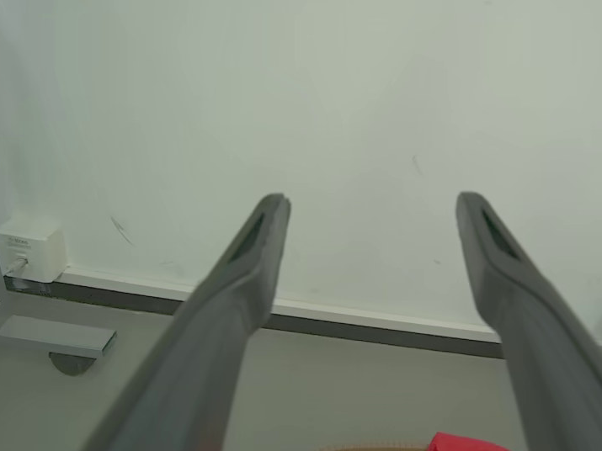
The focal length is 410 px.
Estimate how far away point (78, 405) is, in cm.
58.3
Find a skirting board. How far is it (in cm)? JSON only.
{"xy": [86, 278], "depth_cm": 72.2}
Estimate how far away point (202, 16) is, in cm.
55.3
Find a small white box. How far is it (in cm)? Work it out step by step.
Location: (29, 240)
Edge pixels: (30, 219), (30, 279)
Size in the image = 279 − 219 = 60 px
True size ≈ 10.4 cm
Distance from the camera = focal length × true size / size in the image = 410 × 10.4 / 60 = 71.1 cm
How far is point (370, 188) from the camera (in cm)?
65.0
